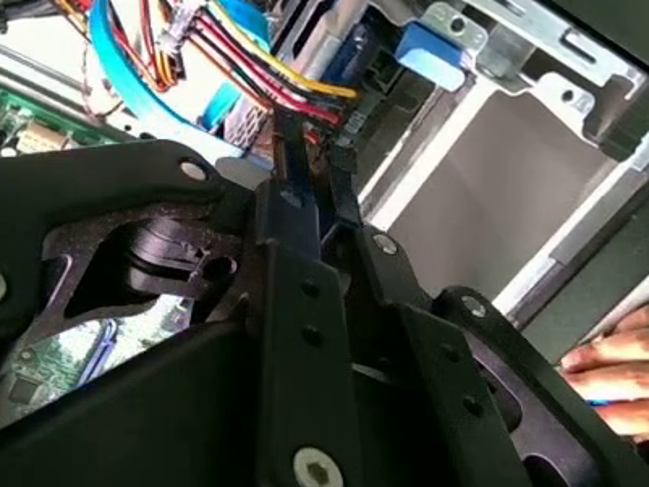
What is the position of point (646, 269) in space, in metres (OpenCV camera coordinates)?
(0.086, 0.007, 0.180)

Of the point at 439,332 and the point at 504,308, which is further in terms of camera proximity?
the point at 504,308

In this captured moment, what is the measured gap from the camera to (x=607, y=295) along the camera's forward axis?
184mm

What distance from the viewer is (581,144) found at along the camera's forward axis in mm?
195

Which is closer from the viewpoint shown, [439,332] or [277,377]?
[277,377]

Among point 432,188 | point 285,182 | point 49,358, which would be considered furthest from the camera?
point 49,358

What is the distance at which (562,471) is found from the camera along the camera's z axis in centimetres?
10.2

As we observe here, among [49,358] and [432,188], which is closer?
[432,188]

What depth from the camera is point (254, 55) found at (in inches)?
6.25

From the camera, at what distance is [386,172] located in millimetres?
181

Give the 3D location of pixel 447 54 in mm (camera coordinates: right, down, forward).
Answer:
(29, -45, 154)

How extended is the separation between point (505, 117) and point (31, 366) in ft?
1.003

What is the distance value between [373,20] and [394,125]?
0.028m

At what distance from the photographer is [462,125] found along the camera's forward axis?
172 millimetres

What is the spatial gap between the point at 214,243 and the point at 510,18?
0.276ft

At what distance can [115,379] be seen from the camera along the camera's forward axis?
7.2 cm

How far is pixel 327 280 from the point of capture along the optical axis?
3.81 inches

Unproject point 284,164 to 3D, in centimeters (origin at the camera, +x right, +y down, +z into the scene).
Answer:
(-0.9, -1.7, 13.4)

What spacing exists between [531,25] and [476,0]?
1.5 centimetres

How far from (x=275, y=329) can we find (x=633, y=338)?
1.276 ft

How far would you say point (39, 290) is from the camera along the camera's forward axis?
70mm

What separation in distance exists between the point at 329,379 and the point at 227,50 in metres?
0.105

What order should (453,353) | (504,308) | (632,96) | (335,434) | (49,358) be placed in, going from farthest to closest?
(49,358) → (504,308) → (632,96) → (453,353) → (335,434)
